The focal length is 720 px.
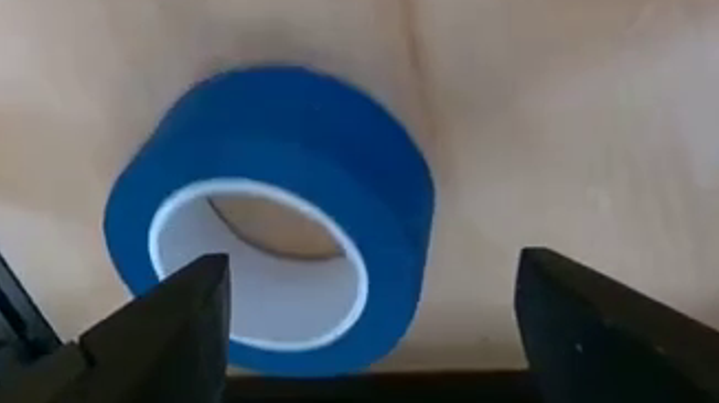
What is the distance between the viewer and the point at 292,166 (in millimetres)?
118

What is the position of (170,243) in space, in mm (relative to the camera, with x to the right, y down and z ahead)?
(-37, 8, 137)

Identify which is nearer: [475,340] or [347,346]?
[347,346]

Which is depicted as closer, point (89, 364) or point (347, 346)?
point (89, 364)

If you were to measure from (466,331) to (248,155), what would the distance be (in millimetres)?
74

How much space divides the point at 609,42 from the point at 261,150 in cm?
5.9

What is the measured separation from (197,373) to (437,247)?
77 mm

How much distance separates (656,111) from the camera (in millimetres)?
123

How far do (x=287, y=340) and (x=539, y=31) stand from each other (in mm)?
74

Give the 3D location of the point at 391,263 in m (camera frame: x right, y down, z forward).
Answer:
(0.005, 0.010, 0.125)

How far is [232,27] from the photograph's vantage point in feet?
0.427

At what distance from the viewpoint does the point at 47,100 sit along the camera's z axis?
0.494 ft

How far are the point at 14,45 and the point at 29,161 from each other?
1.23 inches

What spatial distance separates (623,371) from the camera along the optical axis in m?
0.080

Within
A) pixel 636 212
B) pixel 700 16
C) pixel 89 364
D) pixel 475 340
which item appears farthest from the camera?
pixel 475 340

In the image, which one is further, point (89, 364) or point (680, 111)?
point (680, 111)

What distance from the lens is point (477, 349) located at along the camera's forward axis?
0.552 ft

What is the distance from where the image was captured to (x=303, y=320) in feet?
0.473

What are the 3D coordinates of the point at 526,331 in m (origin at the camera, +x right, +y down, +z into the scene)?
(0.024, 0.018, 0.106)

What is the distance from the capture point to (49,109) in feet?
0.498

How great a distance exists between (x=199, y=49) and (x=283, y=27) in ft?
0.060

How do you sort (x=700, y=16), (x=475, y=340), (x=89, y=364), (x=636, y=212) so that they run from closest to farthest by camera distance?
(x=89, y=364), (x=700, y=16), (x=636, y=212), (x=475, y=340)

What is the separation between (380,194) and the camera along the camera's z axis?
0.121 metres
